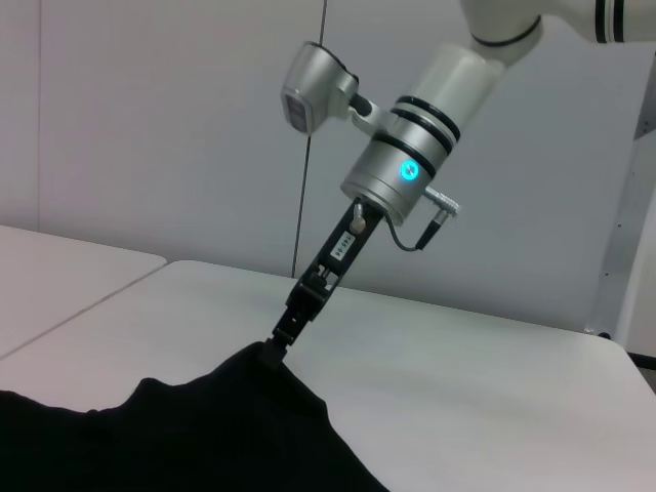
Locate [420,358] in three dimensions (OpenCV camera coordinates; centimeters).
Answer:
(10.2, 11.1, 64.0)

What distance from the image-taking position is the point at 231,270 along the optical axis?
0.835 m

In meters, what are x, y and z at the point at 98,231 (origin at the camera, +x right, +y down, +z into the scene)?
(-0.314, -0.026, 0.886)

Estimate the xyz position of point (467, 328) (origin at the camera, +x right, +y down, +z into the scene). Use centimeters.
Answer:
(17.3, 9.3, 74.0)

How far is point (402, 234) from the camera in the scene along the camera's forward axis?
81.7 cm

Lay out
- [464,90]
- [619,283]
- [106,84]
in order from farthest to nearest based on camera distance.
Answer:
[619,283] > [106,84] > [464,90]

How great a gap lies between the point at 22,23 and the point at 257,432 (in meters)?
0.681

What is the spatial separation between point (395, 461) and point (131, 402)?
0.197 meters

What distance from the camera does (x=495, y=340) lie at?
2.339ft

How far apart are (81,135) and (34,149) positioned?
0.074 metres

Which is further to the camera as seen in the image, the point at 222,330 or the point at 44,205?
the point at 44,205

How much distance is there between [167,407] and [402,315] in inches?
14.56

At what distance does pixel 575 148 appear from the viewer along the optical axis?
2.482ft

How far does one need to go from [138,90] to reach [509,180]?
0.492 m

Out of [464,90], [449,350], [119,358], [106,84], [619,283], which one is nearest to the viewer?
[464,90]

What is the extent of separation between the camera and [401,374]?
596 millimetres

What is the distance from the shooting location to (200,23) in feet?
2.599

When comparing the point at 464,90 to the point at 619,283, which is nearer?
the point at 464,90

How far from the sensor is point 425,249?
81.6 centimetres

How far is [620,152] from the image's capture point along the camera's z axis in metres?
0.750

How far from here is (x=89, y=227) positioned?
34.93 inches

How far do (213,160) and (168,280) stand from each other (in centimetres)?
17.6

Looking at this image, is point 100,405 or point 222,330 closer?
point 100,405
